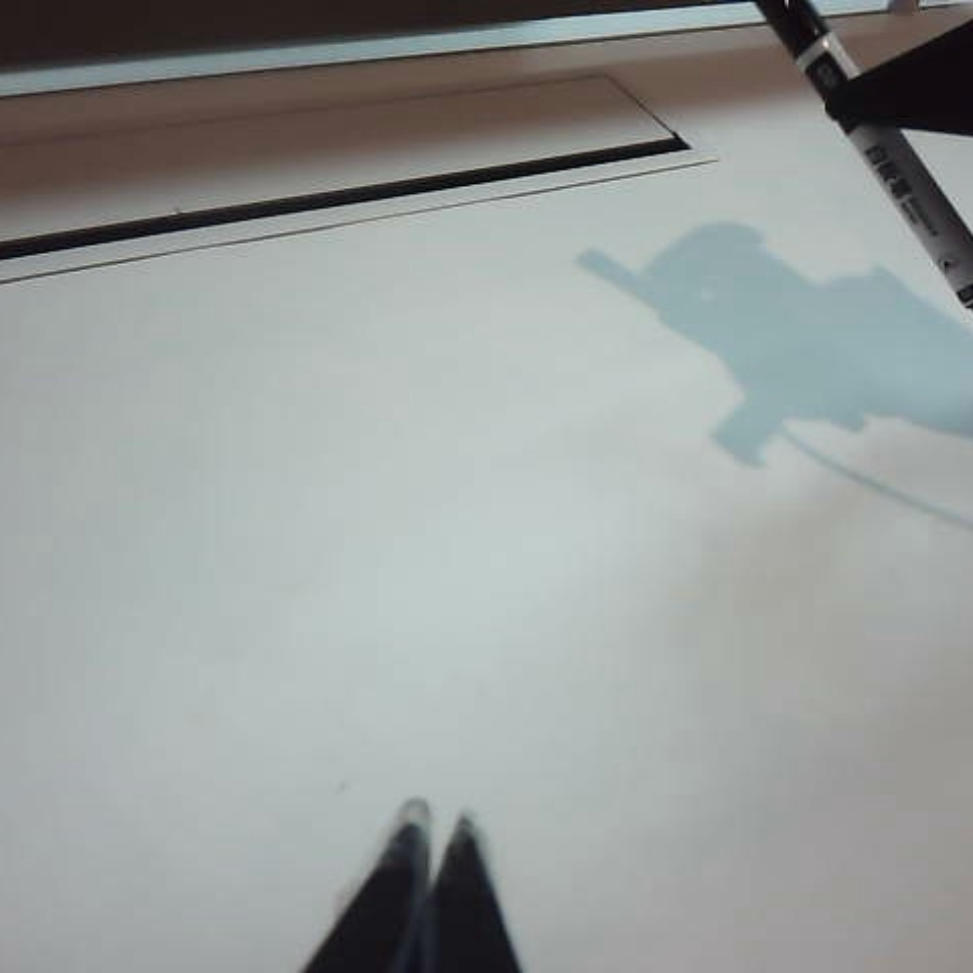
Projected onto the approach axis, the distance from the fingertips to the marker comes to 26.3 centimetres.
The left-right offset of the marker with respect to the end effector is 15.2 centimetres to the right.
